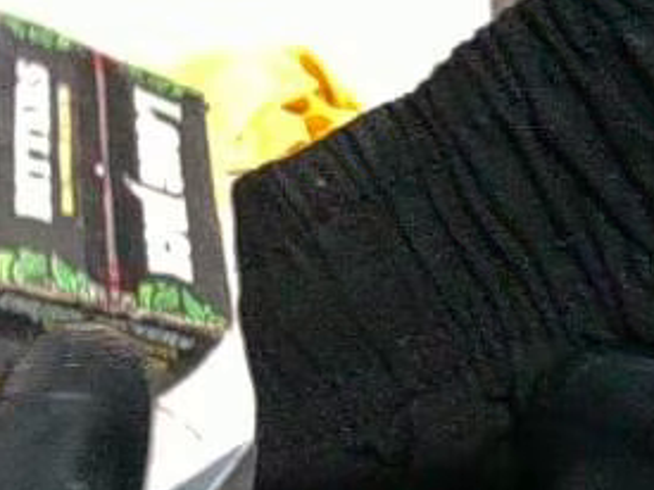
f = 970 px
<question>Can you tell me whether the point at x=602, y=419 or the point at x=481, y=334 is closer to the camera?
(a) the point at x=481, y=334
(b) the point at x=602, y=419</question>
<answer>(b)</answer>
<question>The point at x=3, y=15 vs the point at x=595, y=196: is the first one nearer the camera?
(a) Yes
(b) No</question>
<answer>(b)</answer>
<question>Which of the point at x=531, y=469 and the point at x=253, y=346 is at the front, depth-wise?
(a) the point at x=531, y=469
(b) the point at x=253, y=346</question>
<answer>(a)</answer>
<question>Give me the range from the camera to the point at x=336, y=341.
(a) 11.8 cm
(b) 24.6 cm</question>
<answer>(a)</answer>
<question>Checking: how far is the point at x=253, y=346 from the point at x=336, y=341? Measure in cm.</question>
<answer>1.3 cm.</answer>
